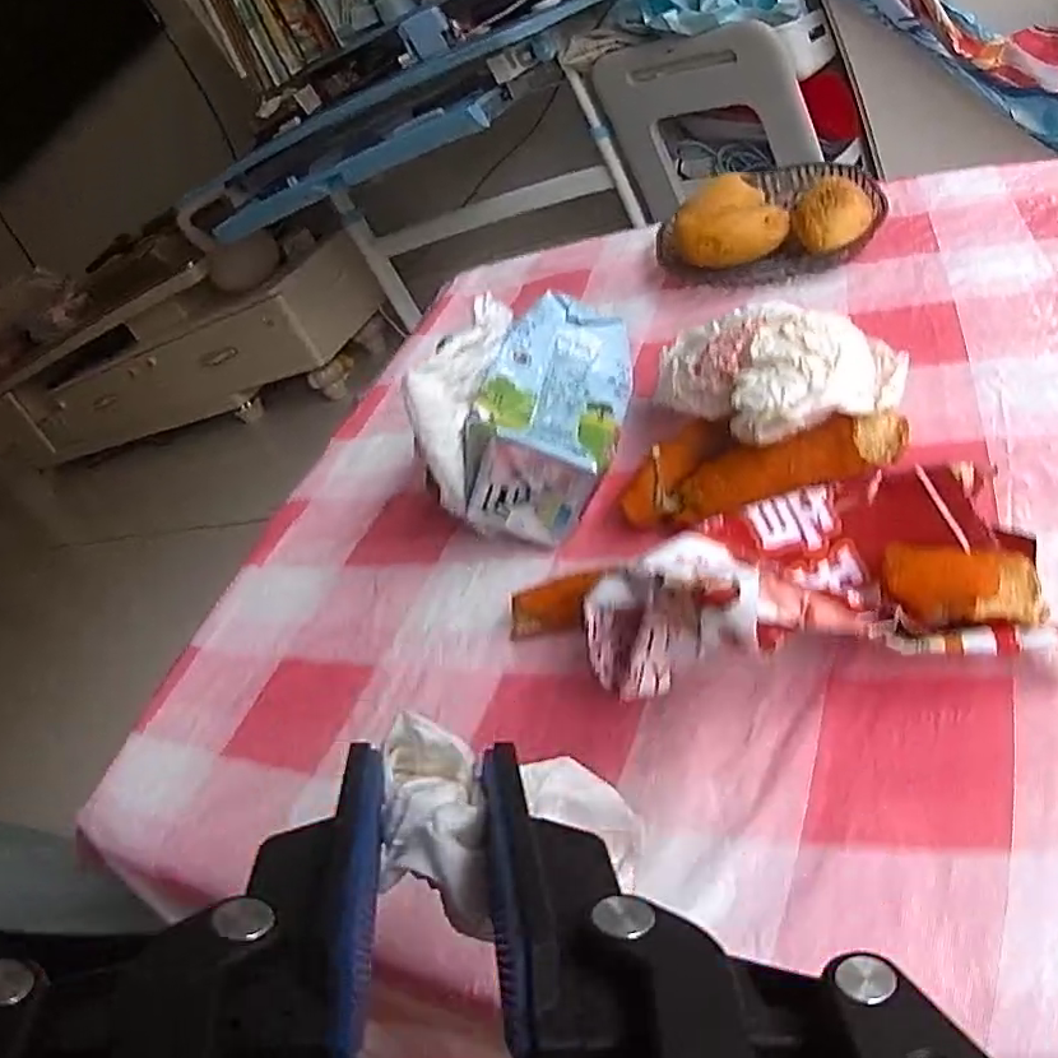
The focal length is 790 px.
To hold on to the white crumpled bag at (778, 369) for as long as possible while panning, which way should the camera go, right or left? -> right
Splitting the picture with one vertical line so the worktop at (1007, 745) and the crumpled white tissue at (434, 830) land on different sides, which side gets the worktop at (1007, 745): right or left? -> right
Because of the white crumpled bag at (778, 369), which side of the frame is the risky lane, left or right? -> right
